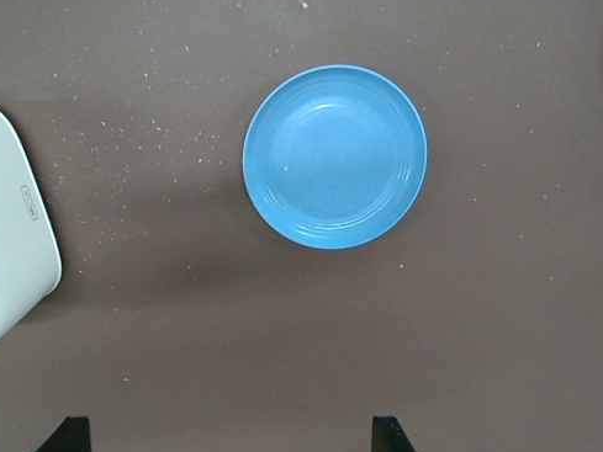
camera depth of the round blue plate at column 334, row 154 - 52.7 cm
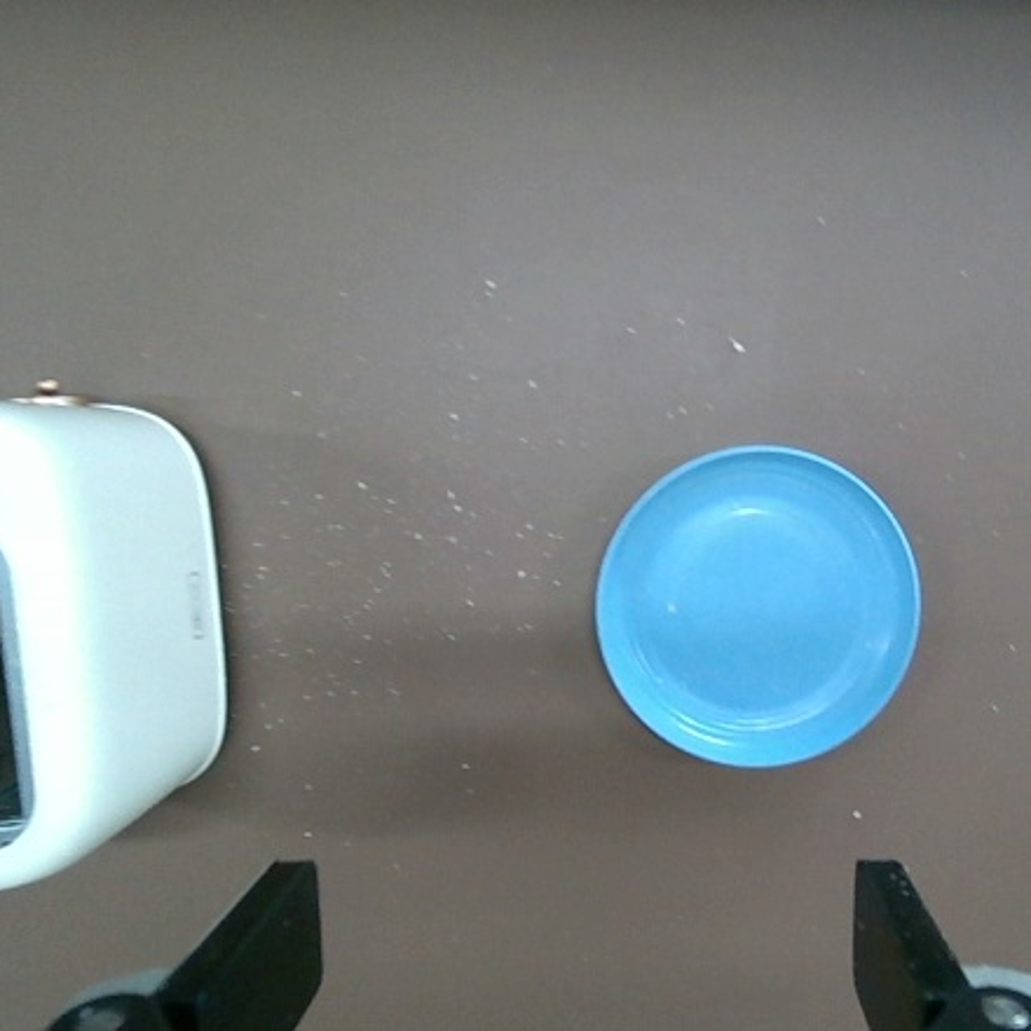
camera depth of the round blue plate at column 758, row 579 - 56.7 cm
